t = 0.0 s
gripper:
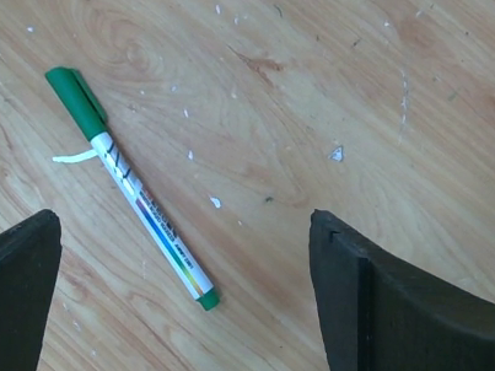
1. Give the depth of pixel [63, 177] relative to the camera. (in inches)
Estimated at 10.4 inches.
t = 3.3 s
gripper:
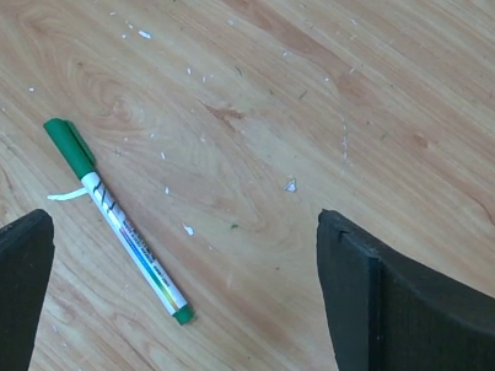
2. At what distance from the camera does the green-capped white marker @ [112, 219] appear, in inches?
The green-capped white marker @ [112, 219] sits about 11.6 inches away.
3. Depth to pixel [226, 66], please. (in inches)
Depth: 12.5 inches.
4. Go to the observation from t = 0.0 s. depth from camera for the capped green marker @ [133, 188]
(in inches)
I'd say 9.9 inches.
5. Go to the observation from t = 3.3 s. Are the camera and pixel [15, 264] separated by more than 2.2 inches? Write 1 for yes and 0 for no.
1
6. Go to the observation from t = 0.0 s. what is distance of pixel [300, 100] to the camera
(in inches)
10.2 inches.
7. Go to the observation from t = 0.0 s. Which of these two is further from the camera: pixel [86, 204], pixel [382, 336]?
Pixel [86, 204] is further away.
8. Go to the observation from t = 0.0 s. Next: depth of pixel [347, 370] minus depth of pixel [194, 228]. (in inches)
My estimate is -5.8 inches.
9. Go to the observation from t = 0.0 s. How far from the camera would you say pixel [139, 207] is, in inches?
Depth: 9.9 inches.
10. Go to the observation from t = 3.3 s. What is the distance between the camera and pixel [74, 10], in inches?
It's roughly 12.8 inches from the lens.
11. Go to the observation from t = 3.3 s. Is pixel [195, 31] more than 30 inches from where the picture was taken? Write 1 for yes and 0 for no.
0
